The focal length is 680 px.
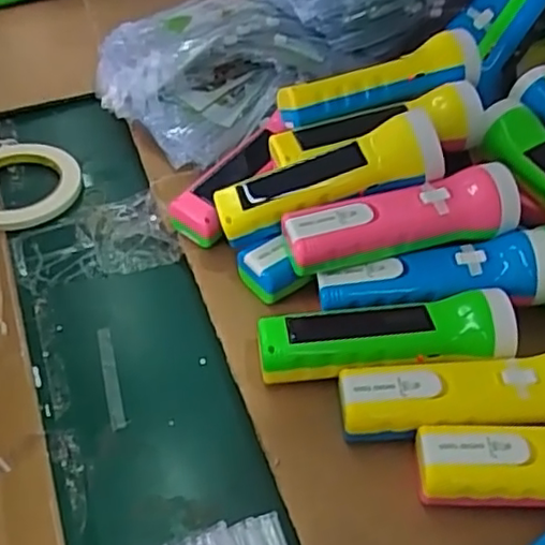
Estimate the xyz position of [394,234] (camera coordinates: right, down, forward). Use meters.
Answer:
(0.082, -0.026, 0.459)

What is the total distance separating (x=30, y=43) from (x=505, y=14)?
63.3 centimetres

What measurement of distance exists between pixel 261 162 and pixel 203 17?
0.604 feet

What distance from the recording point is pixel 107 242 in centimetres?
56.6

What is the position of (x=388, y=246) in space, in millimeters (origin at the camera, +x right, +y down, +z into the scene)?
(79, -18, 462)

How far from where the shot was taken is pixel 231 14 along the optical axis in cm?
62.6

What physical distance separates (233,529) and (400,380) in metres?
0.129

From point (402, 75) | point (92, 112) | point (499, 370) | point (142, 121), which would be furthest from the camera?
point (92, 112)

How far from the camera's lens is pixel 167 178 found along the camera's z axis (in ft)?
1.922

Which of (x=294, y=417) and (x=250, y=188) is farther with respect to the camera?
(x=250, y=188)

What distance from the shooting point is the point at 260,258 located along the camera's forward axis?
1.581 ft

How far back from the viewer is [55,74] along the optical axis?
0.985 m

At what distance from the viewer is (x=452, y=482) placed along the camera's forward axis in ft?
1.214

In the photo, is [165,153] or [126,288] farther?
[165,153]

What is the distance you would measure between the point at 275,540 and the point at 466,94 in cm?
34.9

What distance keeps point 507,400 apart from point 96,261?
33.5 cm

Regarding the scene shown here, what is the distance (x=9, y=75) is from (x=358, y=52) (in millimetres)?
586

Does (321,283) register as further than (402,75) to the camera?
No

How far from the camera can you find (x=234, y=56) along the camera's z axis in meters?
0.613

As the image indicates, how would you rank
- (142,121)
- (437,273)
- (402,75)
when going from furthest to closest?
1. (142,121)
2. (402,75)
3. (437,273)

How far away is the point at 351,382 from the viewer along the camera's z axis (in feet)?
1.327

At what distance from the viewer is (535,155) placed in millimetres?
516

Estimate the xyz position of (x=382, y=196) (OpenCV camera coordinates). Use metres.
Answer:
(0.077, -0.053, 0.475)
